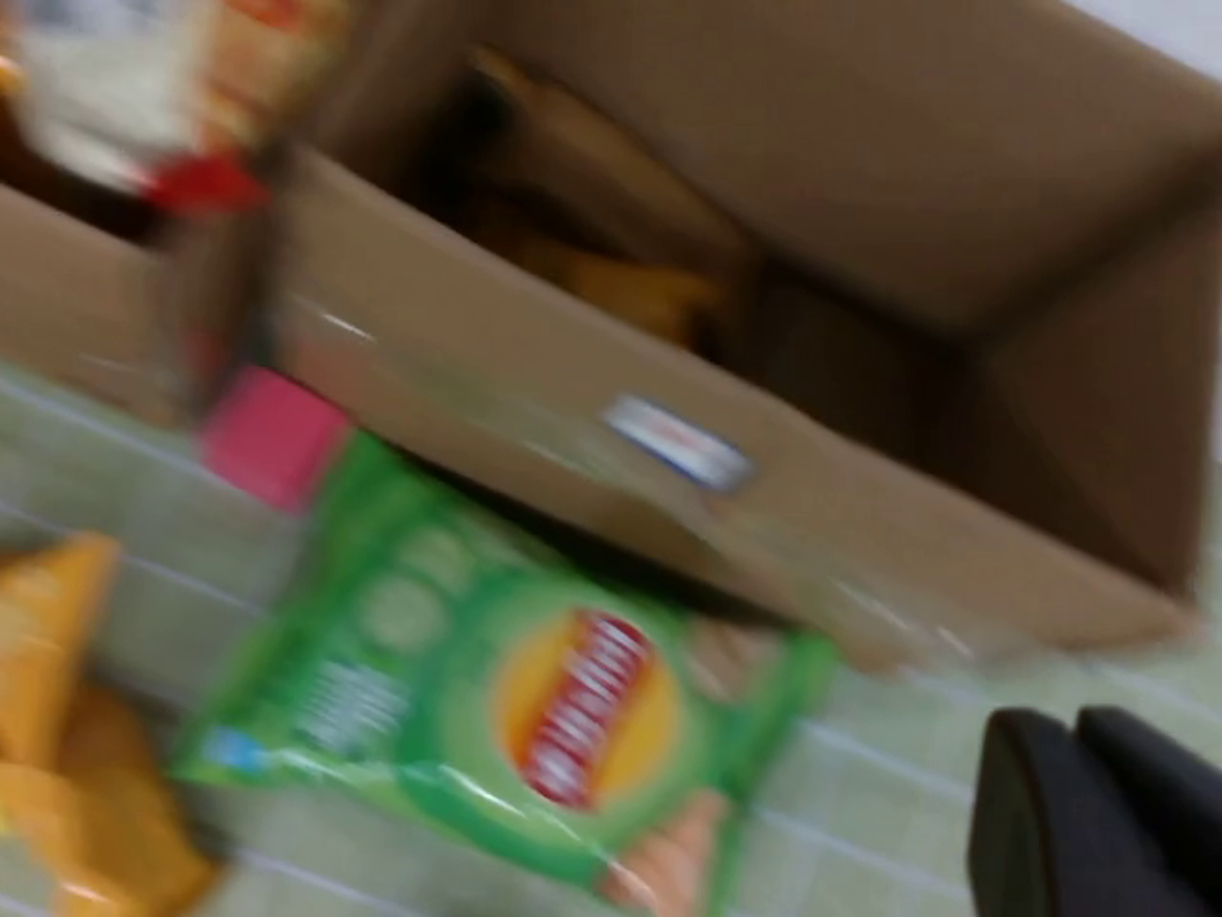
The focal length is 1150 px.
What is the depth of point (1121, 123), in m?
0.41
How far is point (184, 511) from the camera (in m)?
0.44
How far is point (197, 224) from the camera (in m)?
0.32
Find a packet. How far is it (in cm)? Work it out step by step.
Position in the image: (579, 726)
Edges: (282, 609), (742, 815)
Apparent size = sqrt((742 - 282)^2 + (815 - 609)^2) = 504 px
True size: about 17.9 cm
Depth = focal length * true size / apparent size = 1150 * 17.9 / 504 = 40.8 cm
